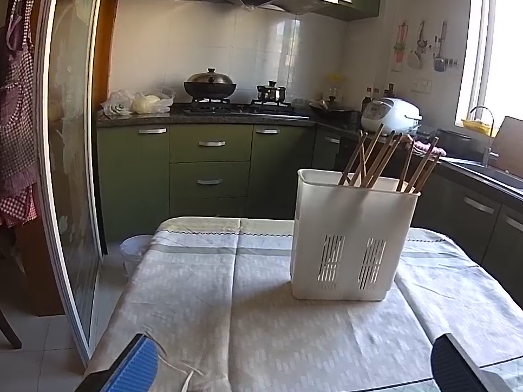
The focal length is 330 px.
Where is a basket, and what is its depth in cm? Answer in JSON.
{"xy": [348, 232], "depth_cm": 38.8}
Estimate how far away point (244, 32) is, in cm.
196.7
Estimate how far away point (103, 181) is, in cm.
156.0
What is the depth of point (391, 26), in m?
1.879
